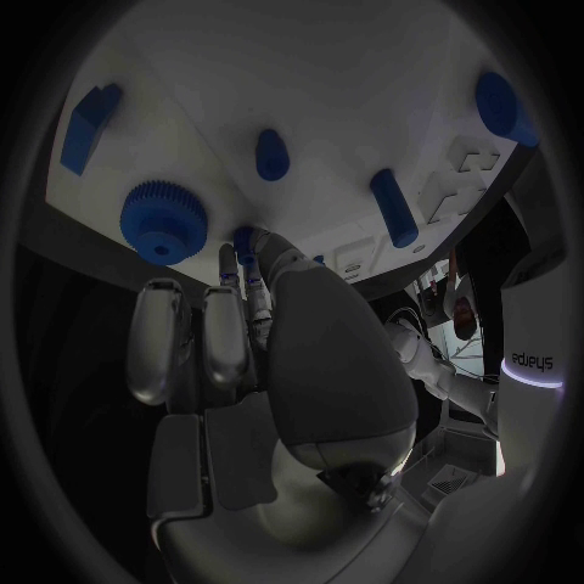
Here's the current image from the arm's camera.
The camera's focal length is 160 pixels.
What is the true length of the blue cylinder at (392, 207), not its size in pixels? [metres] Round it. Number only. 0.04
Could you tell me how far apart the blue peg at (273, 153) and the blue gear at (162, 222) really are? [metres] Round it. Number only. 0.07
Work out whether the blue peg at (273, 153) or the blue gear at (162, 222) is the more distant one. blue gear
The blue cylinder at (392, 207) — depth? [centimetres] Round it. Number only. 8
